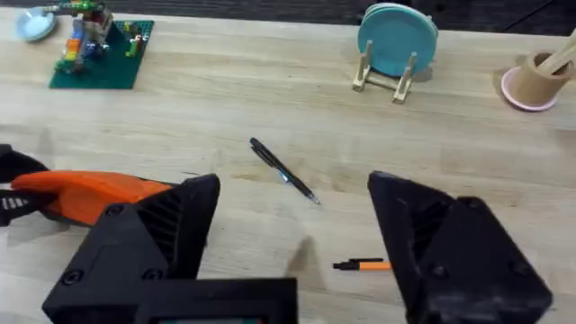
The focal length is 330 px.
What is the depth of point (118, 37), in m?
0.626
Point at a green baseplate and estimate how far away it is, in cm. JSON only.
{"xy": [111, 71], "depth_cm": 59.7}
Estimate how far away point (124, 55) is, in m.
0.608
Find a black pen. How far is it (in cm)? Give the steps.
Pixel: (263, 152)
Endpoints: (250, 140), (316, 203)
Apparent span = √((316 − 250)² + (203 − 140)²) = 91 px
Physical span ≈ 14.0 cm
Distance from the camera = focal length × physical span / apparent span = 330 × 14.0 / 91 = 50.8 cm
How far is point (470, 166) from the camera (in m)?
0.466
